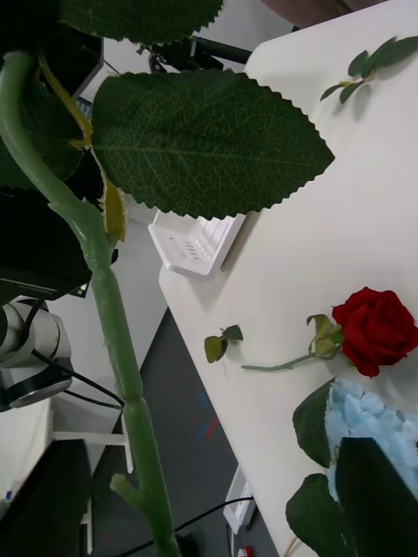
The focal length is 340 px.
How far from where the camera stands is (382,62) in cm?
48.9

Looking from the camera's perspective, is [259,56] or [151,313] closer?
[259,56]

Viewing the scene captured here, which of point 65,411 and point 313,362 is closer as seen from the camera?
point 313,362

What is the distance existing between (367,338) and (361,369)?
0.119 feet

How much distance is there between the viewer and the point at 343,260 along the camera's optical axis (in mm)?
469

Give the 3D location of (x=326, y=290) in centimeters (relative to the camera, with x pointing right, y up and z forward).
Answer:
(17.2, -1.5, 48.1)

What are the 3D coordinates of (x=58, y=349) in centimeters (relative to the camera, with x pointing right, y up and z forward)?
(-18.1, -8.7, 42.3)

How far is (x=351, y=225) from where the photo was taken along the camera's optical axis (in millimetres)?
473

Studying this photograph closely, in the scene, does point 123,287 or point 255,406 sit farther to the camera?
point 123,287

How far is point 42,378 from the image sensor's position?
0.408m

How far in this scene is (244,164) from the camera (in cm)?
7.0

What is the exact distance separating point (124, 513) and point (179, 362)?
130.9 cm

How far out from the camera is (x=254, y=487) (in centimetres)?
50.4

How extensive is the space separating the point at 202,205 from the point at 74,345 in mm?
2874

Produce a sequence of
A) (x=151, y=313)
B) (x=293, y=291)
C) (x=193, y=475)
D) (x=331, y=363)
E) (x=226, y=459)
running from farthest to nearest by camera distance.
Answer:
1. (x=151, y=313)
2. (x=193, y=475)
3. (x=226, y=459)
4. (x=293, y=291)
5. (x=331, y=363)

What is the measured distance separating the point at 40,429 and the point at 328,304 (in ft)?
9.965

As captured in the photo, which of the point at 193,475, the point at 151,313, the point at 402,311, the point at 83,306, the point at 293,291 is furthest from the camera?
the point at 151,313

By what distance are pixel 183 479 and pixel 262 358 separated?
1.883m

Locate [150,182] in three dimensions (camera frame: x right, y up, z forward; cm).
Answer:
(-1.1, 2.0, 7.0)

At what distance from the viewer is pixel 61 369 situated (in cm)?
42.3

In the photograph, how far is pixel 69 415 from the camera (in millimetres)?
3032

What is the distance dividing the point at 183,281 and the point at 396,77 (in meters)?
0.631

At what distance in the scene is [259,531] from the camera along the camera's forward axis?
144.5 cm
